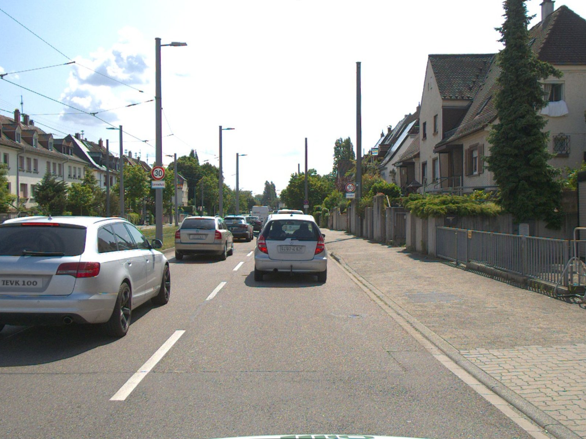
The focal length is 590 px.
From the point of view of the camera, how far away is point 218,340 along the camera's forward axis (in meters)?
7.31

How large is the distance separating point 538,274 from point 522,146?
8431 mm

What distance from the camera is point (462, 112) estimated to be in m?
35.8

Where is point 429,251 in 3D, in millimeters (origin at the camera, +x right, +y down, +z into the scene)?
(4846, 1072, 20972)

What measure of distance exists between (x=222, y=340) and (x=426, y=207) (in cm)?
1422

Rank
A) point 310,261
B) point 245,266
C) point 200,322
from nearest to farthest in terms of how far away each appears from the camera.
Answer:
1. point 200,322
2. point 310,261
3. point 245,266

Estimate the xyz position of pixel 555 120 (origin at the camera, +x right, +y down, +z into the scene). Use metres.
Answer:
(12.22, -4.39, 27.40)

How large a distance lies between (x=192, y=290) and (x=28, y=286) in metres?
6.13

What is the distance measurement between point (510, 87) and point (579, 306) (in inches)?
453

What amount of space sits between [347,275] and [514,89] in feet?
28.8

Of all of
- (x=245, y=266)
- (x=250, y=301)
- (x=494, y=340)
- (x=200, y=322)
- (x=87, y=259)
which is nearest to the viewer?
(x=87, y=259)

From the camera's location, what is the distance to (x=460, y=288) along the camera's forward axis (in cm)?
1241

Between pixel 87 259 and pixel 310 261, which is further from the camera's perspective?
pixel 310 261

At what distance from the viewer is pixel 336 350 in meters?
6.84

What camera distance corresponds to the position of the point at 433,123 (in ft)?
124

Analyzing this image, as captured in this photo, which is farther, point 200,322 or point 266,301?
point 266,301

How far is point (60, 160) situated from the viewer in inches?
3051

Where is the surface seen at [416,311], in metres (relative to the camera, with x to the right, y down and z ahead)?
(2.02, 1.43, 9.67)

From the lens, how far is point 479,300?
1064cm

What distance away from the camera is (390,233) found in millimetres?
29190

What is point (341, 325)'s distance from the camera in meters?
8.44

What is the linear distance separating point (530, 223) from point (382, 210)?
1195cm
